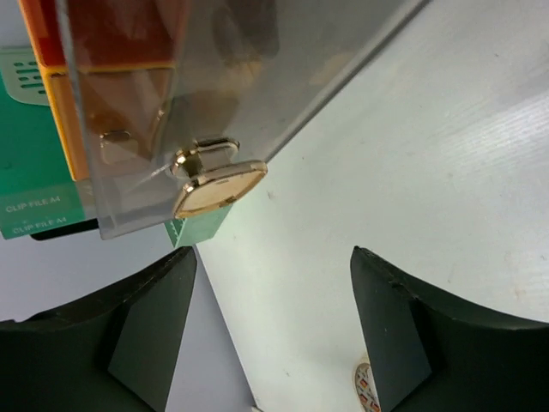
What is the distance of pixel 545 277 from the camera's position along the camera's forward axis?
215 mm

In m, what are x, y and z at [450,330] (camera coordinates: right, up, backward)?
(0.033, -0.024, -0.062)

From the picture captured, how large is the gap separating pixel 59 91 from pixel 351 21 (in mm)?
194

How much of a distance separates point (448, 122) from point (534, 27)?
2.78 inches

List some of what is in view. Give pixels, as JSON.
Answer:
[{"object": "translucent drawer", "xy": [222, 78]}]

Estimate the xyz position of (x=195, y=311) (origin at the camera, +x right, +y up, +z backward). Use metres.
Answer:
(-0.201, -0.280, -0.888)

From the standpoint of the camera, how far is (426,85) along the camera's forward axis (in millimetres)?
247

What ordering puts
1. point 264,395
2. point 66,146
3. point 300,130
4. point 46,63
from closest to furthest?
point 46,63
point 66,146
point 300,130
point 264,395

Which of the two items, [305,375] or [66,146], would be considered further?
[305,375]

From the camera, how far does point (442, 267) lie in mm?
278

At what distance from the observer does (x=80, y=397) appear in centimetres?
6.7

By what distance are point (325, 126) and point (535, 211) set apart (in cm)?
19.9

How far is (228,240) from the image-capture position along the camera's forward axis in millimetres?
690

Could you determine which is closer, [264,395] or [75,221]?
[75,221]

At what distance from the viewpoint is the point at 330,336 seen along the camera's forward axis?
0.457 meters

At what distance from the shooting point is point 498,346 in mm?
49

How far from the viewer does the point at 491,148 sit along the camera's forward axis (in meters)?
0.222
